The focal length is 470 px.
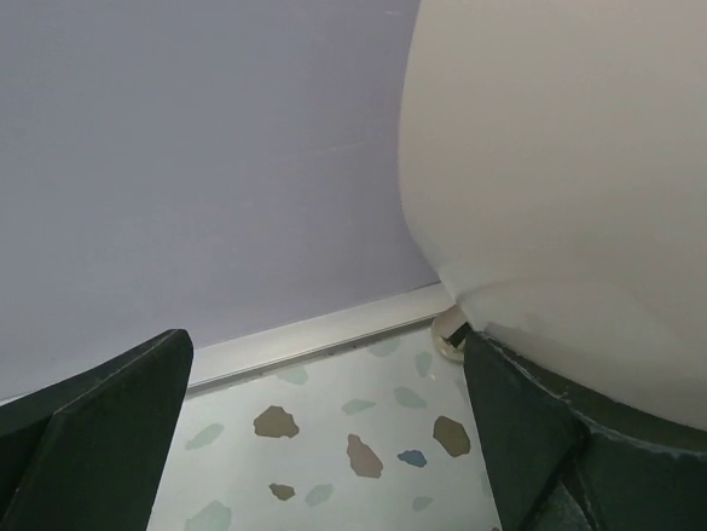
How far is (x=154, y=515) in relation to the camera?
18.0 cm

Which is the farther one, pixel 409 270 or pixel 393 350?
pixel 409 270

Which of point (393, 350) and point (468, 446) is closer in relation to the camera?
point (468, 446)

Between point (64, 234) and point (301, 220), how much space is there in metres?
0.094

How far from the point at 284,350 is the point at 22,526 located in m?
0.163

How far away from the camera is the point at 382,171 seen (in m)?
0.210

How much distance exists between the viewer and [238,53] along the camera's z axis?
152 mm

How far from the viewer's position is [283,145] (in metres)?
0.184

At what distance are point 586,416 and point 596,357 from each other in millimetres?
16

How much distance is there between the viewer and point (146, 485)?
0.380 ft

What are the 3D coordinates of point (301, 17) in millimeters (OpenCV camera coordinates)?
(-17, -80, 151)

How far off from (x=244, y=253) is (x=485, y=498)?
0.147 m

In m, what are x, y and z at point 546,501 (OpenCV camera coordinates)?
(0.037, 0.046, 0.090)

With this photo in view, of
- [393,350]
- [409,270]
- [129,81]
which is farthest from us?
[409,270]

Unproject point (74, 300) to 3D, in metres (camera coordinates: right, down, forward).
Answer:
(-0.119, 0.015, 0.198)

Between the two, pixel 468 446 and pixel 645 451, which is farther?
pixel 468 446

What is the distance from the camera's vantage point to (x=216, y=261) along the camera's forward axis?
21.3 centimetres

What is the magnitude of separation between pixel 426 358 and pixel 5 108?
193mm

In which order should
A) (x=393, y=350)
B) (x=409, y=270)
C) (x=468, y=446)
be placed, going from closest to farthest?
(x=468, y=446) < (x=393, y=350) < (x=409, y=270)

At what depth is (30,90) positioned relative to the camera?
13.7 cm

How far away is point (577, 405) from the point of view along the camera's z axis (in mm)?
88

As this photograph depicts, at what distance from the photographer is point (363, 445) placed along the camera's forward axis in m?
0.203
